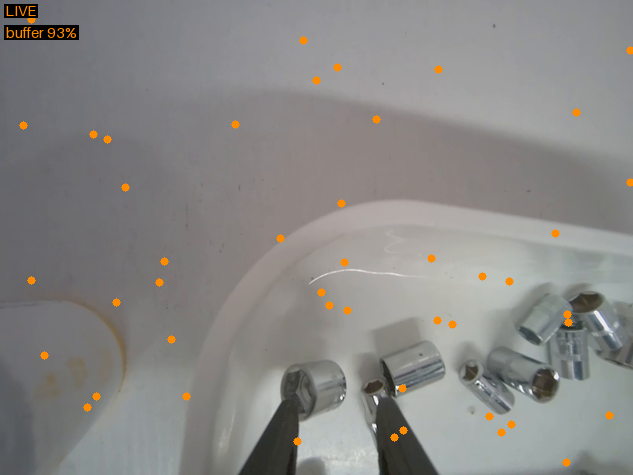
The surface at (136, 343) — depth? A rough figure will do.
Maybe 12 cm.
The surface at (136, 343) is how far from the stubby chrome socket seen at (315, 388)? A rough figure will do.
Estimated: 8 cm.
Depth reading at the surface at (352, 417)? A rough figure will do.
Around 13 cm.
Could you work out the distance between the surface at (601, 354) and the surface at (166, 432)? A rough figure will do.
approx 24 cm
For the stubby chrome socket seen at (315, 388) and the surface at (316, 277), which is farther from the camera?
Probably the surface at (316, 277).
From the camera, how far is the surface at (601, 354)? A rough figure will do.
Somewhere near 15 cm.
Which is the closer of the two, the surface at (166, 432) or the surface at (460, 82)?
The surface at (166, 432), by the look of it.
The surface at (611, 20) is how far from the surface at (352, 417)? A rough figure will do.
The distance is about 27 cm.
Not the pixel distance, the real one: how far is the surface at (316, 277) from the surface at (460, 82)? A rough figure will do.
Close to 13 cm.
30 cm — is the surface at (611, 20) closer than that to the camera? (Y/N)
Y
